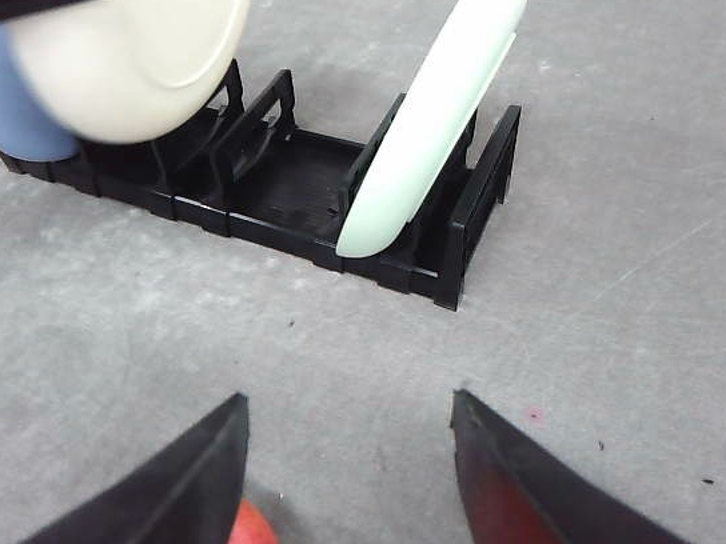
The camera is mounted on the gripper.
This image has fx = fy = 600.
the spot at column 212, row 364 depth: 37 cm
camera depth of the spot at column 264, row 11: 65 cm
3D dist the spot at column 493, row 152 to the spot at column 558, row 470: 30 cm
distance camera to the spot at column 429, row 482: 32 cm
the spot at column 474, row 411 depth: 11 cm
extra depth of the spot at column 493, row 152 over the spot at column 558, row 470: 28 cm
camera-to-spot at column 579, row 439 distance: 33 cm
